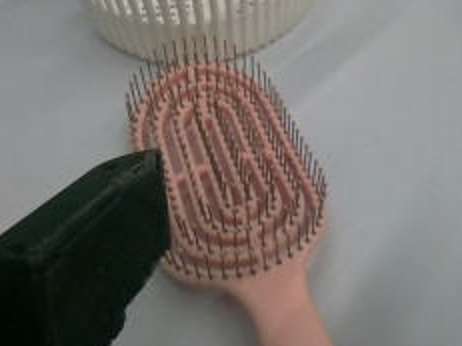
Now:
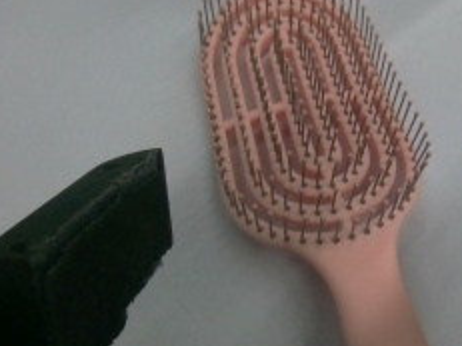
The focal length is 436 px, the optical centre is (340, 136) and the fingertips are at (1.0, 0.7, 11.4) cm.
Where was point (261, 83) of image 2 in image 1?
[183, 148]
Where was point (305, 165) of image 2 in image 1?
[224, 214]
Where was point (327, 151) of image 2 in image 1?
[243, 200]
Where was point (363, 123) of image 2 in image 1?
[275, 174]
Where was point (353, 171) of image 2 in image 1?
[266, 214]
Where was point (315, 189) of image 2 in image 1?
[233, 233]
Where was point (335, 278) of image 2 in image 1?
[253, 303]
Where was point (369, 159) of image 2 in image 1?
[280, 203]
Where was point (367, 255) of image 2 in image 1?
[279, 281]
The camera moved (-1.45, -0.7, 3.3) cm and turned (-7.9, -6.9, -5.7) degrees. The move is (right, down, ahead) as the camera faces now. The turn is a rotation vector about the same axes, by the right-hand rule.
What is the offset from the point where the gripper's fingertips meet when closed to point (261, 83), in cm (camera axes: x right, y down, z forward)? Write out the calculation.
Same point in image 1: (183, 148)
Lens distortion: small
Without the rotation = (183, 148) rotated by (7.9, 6.9, 5.7) degrees = (242, 76)
Parallax in x = 242 - 261 = -19 px
Pixels from centre = 242 - 340 = -98 px
Depth = (focal length × move right - pixels from centre × move ahead) / parallax = (436 × (-1.45) - (-98) × 3.3) / (-19) = (-632.2 - (-323.4)) / (-19) = -308.8 / (-19) = 16.3 cm
Right of the camera = (x - centre x) × depth / focal length = (261 - 340) × 16.3 / 436 = -3.0 cm
Down from the camera = (y - centre y) × depth / focal length = (83 - 136) × 16.3 / 436 = -2.0 cm
From the fingertips = (right, down, depth) - fingertips = (-3.0, -2.0, 16.3) - (1.0, 0.7, 11.4) = (-4.0, -2.7, 4.9) cm
Between the fingers? no
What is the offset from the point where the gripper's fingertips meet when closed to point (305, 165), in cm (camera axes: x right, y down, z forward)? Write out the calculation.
Same point in image 1: (224, 214)
Lens distortion: small
Without the rotation = (224, 214) rotated by (7.9, 6.9, 5.7) degrees = (276, 143)
Parallax in x = 276 - 305 = -29 px
Pixels from centre = 276 - 340 = -64 px
Depth = (focal length × move right - pixels from centre × move ahead) / parallax = (436 × (-1.45) - (-64) × 3.3) / (-29) = (-632.2 - (-211.2)) / (-29) = -421 / (-29) = 14.5 cm
Right of the camera = (x - centre x) × depth / focal length = (305 - 340) × 14.5 / 436 = -1.2 cm
Down from the camera = (y - centre y) × depth / focal length = (165 - 136) × 14.5 / 436 = 1.0 cm
From the fingertips = (right, down, depth) - fingertips = (-1.2, 1.0, 14.5) - (1.0, 0.7, 11.4) = (-2.2, 0.3, 3.1) cm
Between the fingers? no
